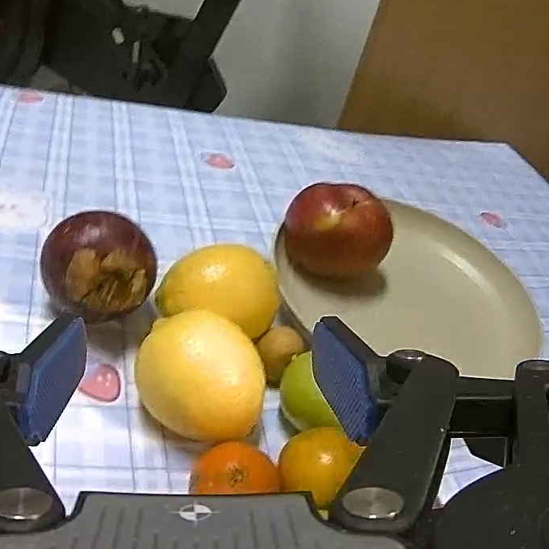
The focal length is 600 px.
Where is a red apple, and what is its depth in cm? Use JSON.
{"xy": [337, 232], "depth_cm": 35.0}
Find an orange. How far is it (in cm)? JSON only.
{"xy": [231, 466], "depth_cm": 22.2}
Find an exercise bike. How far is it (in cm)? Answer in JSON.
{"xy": [22, 1], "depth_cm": 115.0}
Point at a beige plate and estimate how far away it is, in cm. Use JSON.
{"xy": [439, 293], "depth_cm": 39.0}
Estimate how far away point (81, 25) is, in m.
1.158
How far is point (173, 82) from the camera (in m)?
1.154
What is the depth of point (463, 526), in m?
0.053
